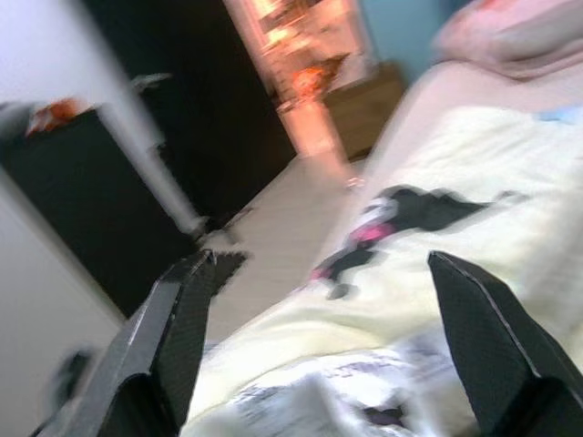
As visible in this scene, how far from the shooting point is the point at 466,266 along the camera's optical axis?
0.099 metres

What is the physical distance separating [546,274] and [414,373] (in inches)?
4.14

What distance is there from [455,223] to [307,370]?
158mm

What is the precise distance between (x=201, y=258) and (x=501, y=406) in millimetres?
80

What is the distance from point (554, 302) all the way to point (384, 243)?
0.112 meters

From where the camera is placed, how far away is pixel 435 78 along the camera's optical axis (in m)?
0.983

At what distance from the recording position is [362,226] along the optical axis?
326mm

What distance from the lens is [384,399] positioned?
0.157 meters

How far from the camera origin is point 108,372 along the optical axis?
0.066m

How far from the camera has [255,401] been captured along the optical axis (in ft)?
0.560

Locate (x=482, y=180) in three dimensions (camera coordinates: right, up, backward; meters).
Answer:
(0.160, 0.027, -0.308)

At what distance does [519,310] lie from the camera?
7.9 cm

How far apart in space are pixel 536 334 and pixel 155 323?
76mm

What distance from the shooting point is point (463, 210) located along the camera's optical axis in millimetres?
279

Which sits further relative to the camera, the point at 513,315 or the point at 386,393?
the point at 386,393

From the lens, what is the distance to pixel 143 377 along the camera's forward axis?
6.5cm

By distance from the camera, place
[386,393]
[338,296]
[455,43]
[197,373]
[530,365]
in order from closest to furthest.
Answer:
1. [530,365]
2. [197,373]
3. [386,393]
4. [338,296]
5. [455,43]

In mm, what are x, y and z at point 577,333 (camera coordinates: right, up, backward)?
(163, -69, -209)

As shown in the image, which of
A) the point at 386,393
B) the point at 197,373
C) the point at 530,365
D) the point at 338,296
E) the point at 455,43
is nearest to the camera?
the point at 530,365

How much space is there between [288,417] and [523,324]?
0.121 meters

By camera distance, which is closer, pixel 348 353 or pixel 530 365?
pixel 530 365

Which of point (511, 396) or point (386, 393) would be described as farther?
point (386, 393)

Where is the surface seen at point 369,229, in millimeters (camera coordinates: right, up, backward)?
(66, -14, -311)
